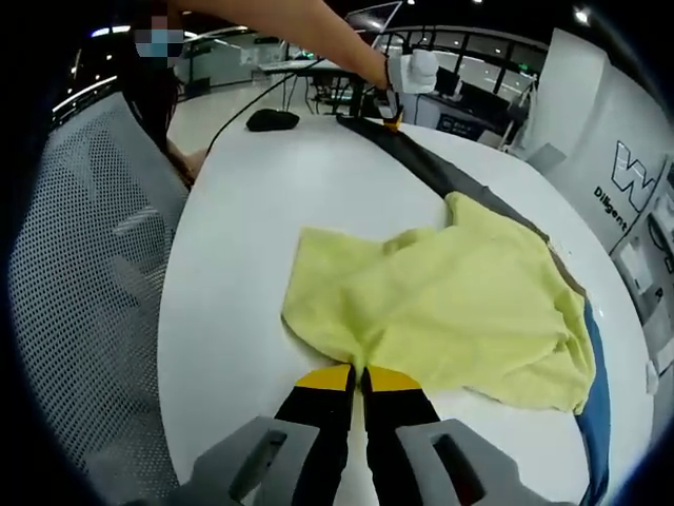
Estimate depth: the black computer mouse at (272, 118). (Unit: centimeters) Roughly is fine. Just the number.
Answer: 32
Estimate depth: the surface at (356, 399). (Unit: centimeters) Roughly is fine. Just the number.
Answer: 11
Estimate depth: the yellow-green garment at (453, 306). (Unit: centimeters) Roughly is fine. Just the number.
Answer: 14
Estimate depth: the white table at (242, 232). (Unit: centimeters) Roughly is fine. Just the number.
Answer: 17
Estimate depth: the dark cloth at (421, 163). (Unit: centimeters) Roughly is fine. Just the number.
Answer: 31
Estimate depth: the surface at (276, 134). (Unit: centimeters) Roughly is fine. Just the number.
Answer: 32
